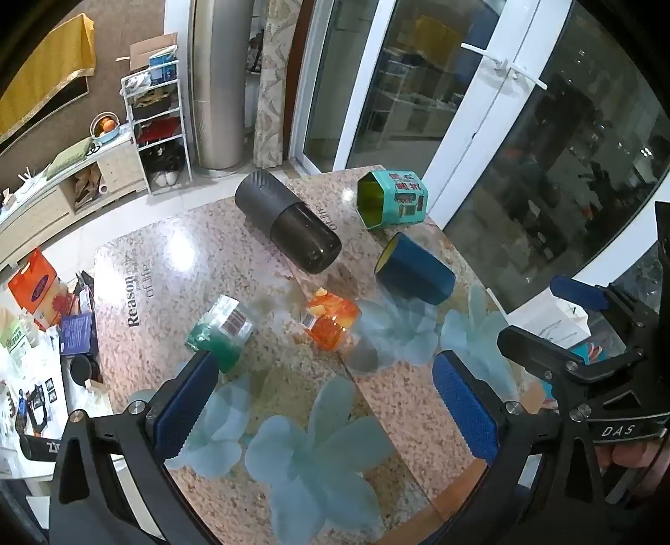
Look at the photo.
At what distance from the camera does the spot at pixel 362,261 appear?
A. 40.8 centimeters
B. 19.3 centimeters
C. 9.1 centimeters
A

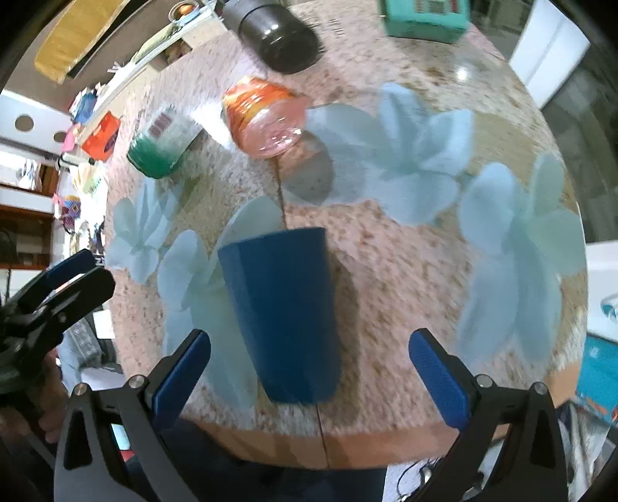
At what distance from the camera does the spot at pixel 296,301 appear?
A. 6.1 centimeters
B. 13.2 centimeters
B

